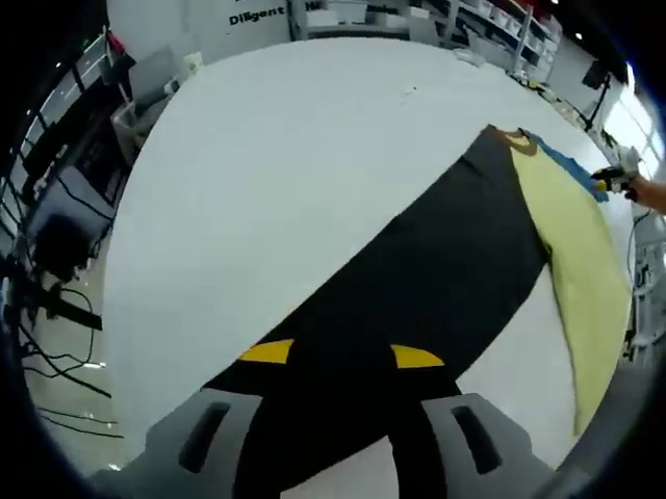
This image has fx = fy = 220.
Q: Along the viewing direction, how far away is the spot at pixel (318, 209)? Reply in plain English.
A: The spot at pixel (318, 209) appears at a camera distance of 174 millimetres.
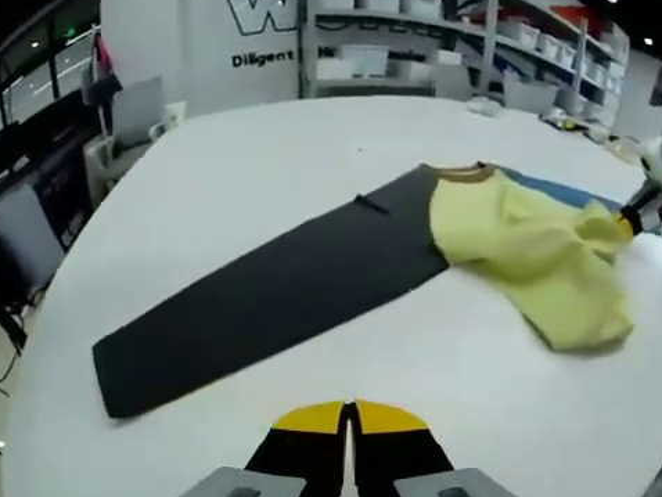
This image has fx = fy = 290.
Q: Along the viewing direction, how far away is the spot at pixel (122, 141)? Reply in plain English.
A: The spot at pixel (122, 141) appears at a camera distance of 1715 millimetres.
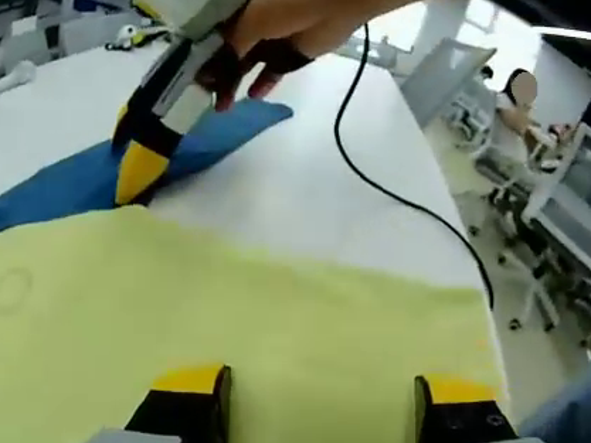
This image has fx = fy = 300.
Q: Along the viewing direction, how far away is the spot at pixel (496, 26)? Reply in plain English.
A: The spot at pixel (496, 26) appears at a camera distance of 3787 millimetres.
